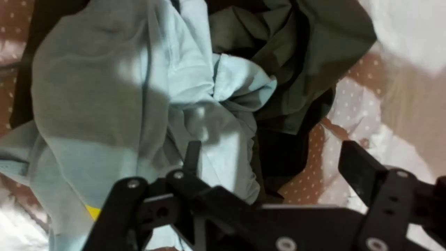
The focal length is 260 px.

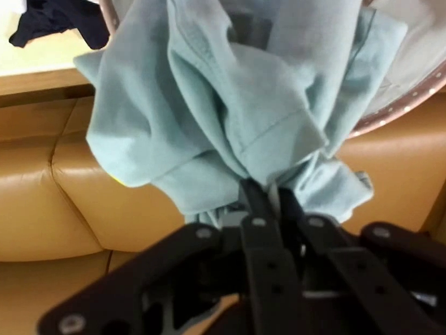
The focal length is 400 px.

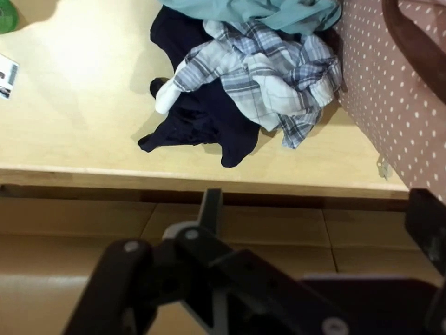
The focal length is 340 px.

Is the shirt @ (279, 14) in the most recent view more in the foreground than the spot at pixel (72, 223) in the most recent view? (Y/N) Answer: Y
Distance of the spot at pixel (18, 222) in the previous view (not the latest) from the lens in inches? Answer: 50.9 inches
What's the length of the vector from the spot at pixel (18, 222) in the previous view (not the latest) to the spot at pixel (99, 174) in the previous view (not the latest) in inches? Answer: 15.3 inches
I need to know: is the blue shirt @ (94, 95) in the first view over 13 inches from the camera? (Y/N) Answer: N
